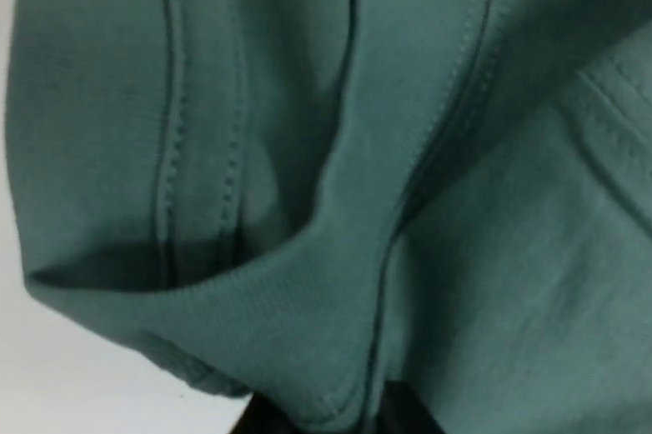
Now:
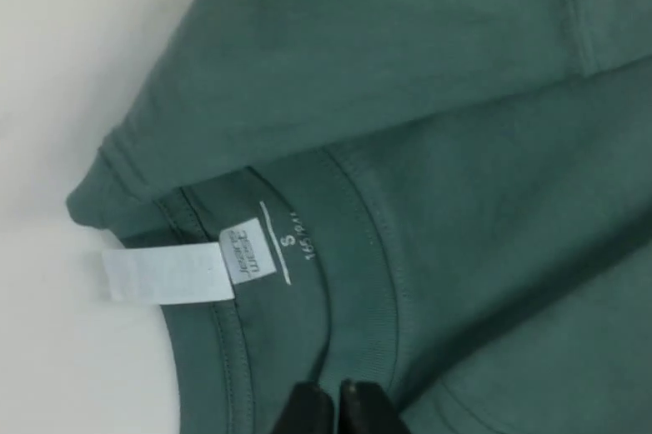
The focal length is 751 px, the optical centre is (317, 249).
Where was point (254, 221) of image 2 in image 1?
out of view
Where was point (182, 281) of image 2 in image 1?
out of view
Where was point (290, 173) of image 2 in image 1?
out of view
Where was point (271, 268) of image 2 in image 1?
out of view
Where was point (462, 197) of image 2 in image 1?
out of view
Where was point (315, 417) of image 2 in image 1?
on the gripper
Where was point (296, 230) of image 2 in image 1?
out of view
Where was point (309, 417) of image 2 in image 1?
on the gripper
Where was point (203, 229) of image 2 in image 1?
out of view
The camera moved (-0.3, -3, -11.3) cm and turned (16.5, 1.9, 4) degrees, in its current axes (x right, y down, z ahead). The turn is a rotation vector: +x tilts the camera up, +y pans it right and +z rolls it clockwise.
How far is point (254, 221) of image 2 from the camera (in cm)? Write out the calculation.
In image 1: out of view, so can't triangulate
Depth ≈ 26.3 cm
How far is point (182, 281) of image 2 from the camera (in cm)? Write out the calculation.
In image 1: out of view, so can't triangulate
Depth ≈ 27.3 cm
